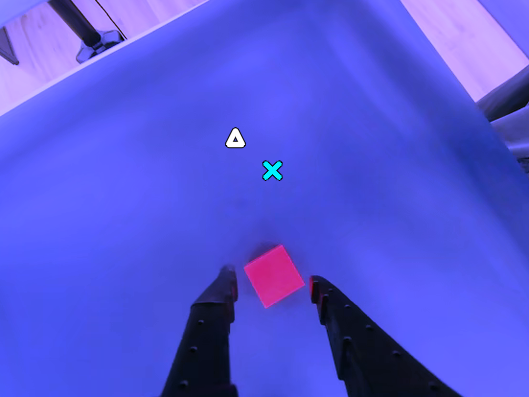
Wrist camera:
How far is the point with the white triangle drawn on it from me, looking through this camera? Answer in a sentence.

Along the camera's viewing axis, the point with the white triangle drawn on it is 19.3cm out.

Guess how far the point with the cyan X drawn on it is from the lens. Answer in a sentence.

The point with the cyan X drawn on it has a depth from the camera of 18.8cm.

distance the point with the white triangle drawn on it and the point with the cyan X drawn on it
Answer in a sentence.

The vector from the point with the white triangle drawn on it to the point with the cyan X drawn on it has a length of 4.1cm.

